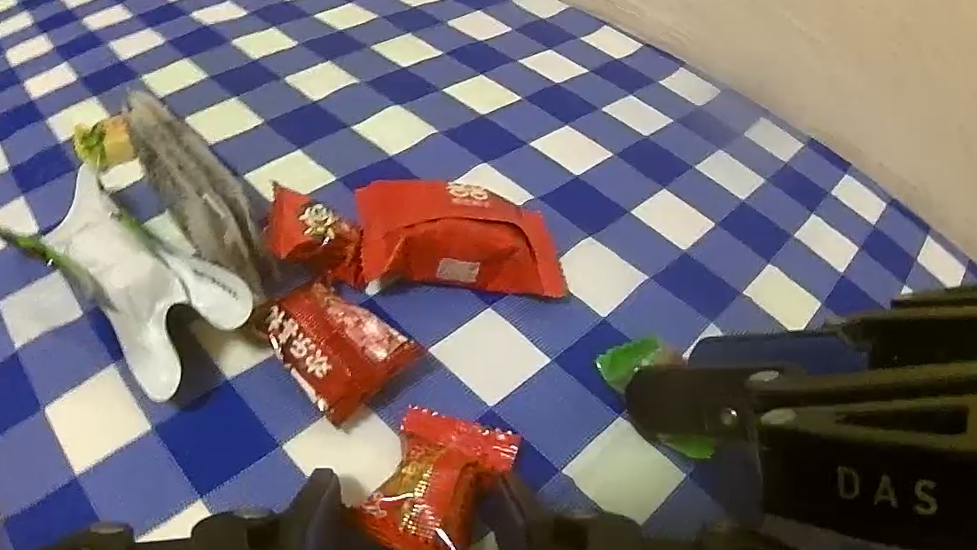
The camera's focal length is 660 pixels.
Which of the red wrapped candy located at (438,485) or the silver-white pouch would come nearer the other if slid leftward in the camera's view?
the red wrapped candy
To centre the small red packet located at (309,223), which direction would be productive to pan, left or right?
left
Cutting away the image from the top down, is the red wrapped candy located at (438,485) gone before the silver-white pouch?
no
To crop away whatever lies beyond the red wrapped candy located at (438,485), on the side opposite the grey sachet located at (199,188), which edge of the image would you trim, right or left?
right
